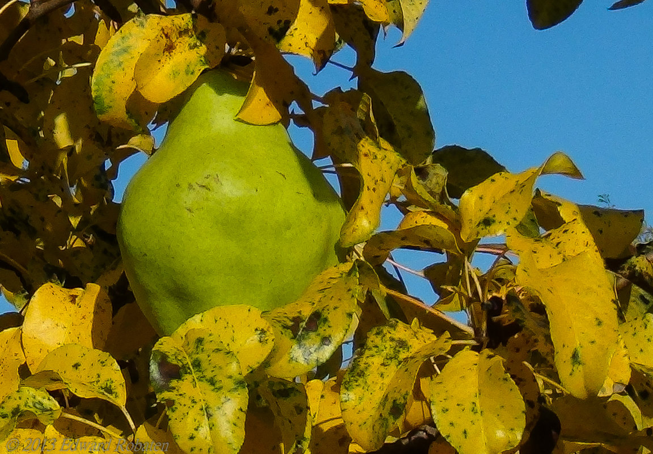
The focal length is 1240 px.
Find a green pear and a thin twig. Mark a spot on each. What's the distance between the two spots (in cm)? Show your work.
Green pear: at (225, 213), depth ~ 43.7 cm
Thin twig: at (430, 310), depth ~ 46.6 cm
Offset across the image ~ 8.3 cm
Depth offset = 46.6 - 43.7 = 2.9 cm
Distance = sqrt(offset across the image**2 + depth offset**2) = sqrt(8.3**2 + 2.9**2) = 8.8 cm
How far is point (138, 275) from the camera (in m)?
0.454
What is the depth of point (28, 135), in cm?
62.4
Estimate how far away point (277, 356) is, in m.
0.408
